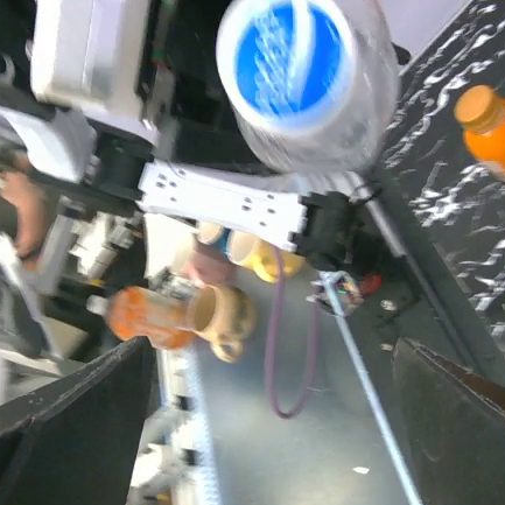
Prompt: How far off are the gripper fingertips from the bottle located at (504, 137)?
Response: 42.7cm

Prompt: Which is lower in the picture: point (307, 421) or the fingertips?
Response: point (307, 421)

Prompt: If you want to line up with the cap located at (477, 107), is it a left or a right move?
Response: right

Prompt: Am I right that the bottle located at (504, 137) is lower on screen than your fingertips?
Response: no

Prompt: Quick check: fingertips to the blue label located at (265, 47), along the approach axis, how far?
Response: 1.5cm

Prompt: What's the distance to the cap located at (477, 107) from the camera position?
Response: 44.5cm

